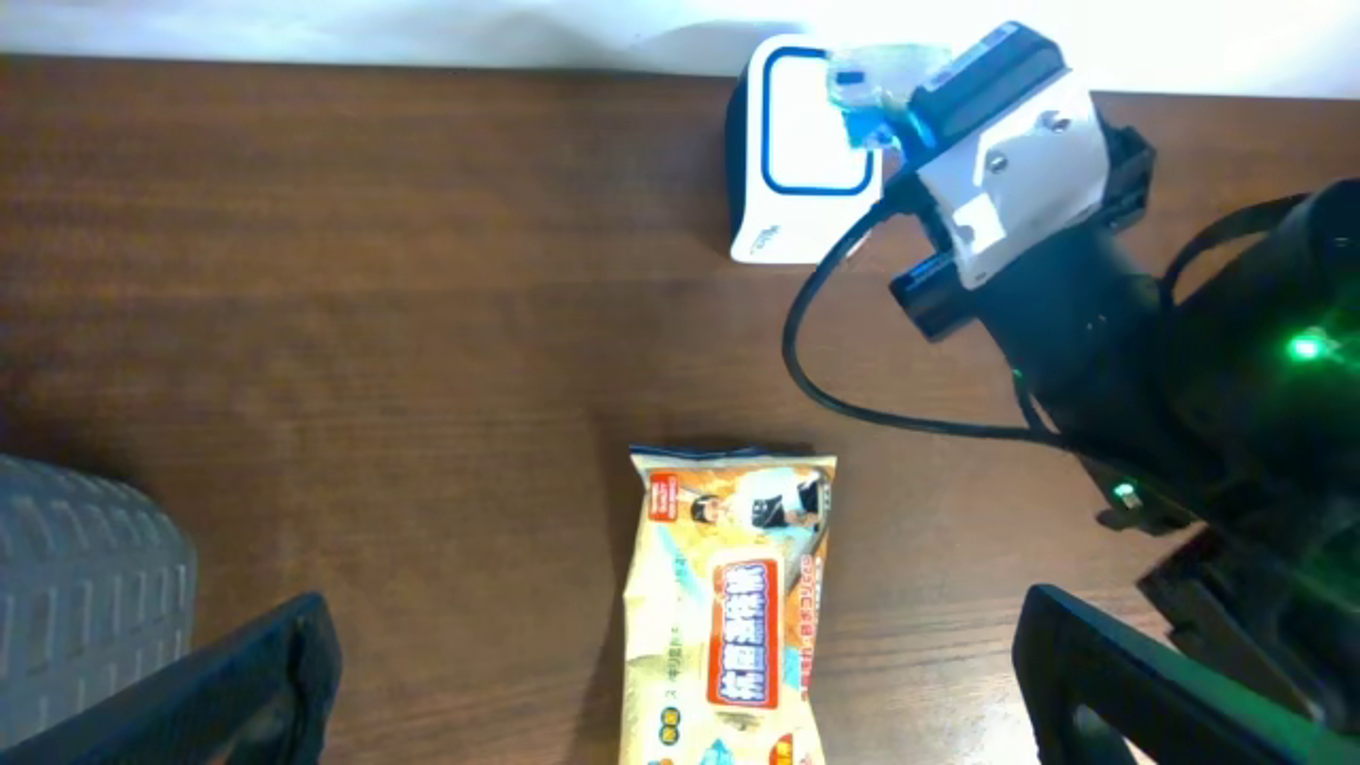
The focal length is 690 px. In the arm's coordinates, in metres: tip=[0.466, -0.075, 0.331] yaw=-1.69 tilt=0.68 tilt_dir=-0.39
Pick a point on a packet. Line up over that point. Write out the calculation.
Packet: at (729, 553)
Where the gripper would land: (562, 544)
Offset right in the picture ≈ 0.099 m
Offset up in the picture ≈ -0.003 m
Picture right, in the arm's axes = (cos(yaw), sin(yaw)) = (cos(-1.69), sin(-1.69)) = (-0.119, -0.993)
Picture up, in the arm's axes = (-sin(yaw), cos(yaw)) = (0.993, -0.119)
Move = offset right · picture right + offset up · picture up = 0.099 · (-0.119, -0.993) + (-0.003) · (0.993, -0.119) = (-0.015, -0.098) m
Goal = tip + move = (0.466, -0.075) + (-0.015, -0.098) = (0.451, -0.173) m
Distance to move = √((-0.015)² + (-0.098)²) = 0.099 m
Already lined up (within 0.02 m)? 0.099 ≥ 0.02, so no
